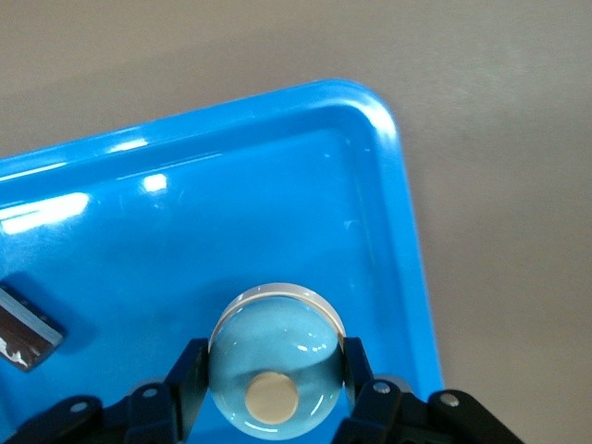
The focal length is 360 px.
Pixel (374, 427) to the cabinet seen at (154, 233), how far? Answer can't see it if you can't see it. can't see it
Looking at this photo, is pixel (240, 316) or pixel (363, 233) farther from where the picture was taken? pixel (363, 233)
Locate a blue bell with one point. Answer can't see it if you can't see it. (276, 365)
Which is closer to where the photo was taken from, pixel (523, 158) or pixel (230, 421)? pixel (230, 421)
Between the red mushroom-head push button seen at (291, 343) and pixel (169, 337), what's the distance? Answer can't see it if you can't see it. can't see it
